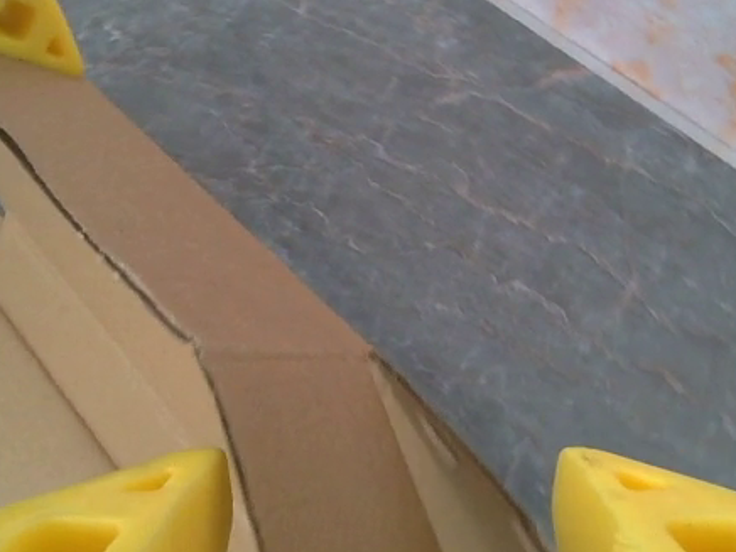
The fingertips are 23.2 cm off the table.
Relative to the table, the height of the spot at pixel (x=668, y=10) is 4.6 cm.
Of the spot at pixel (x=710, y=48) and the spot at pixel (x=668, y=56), the spot at pixel (x=668, y=56) is lower.
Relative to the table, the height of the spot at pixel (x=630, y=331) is 0.0 cm.
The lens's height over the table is 33.0 cm.
